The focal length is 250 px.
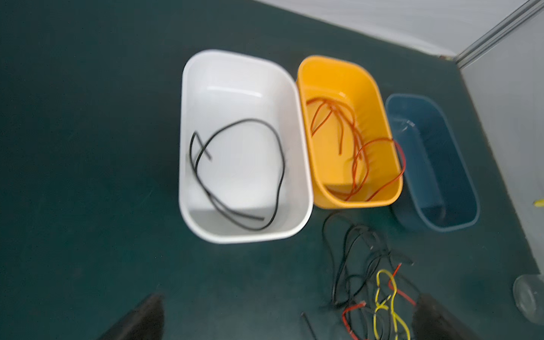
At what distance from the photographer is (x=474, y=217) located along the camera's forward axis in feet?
1.425

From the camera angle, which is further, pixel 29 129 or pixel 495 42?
pixel 495 42

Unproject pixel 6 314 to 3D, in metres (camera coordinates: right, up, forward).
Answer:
(-0.252, -0.129, 0.257)

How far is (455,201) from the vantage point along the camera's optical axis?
47.6 centimetres

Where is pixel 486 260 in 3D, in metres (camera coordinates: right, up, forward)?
(0.443, -0.174, 0.493)

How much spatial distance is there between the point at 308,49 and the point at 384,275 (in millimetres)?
429

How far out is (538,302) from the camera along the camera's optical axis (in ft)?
1.458

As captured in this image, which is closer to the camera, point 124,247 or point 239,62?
point 124,247

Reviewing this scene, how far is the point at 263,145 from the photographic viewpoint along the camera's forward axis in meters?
0.406

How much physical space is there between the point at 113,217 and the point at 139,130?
11.2 cm

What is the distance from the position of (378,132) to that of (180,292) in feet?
1.266

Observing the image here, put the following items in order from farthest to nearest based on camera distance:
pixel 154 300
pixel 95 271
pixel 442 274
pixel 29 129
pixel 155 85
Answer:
pixel 442 274
pixel 155 85
pixel 29 129
pixel 95 271
pixel 154 300

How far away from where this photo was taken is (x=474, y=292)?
0.455 metres

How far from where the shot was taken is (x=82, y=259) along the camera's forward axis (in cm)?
28.9

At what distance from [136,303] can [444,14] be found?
0.826 m

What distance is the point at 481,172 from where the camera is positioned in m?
0.589

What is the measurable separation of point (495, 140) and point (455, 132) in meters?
0.155

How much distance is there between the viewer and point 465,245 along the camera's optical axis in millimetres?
487

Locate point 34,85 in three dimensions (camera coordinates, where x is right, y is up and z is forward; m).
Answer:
(-0.296, 0.099, 0.331)

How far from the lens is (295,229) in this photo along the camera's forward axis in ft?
1.015

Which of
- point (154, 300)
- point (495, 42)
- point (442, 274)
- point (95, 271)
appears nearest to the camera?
point (154, 300)

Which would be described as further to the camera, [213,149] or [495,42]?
[495,42]

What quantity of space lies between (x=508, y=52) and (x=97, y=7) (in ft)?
3.100
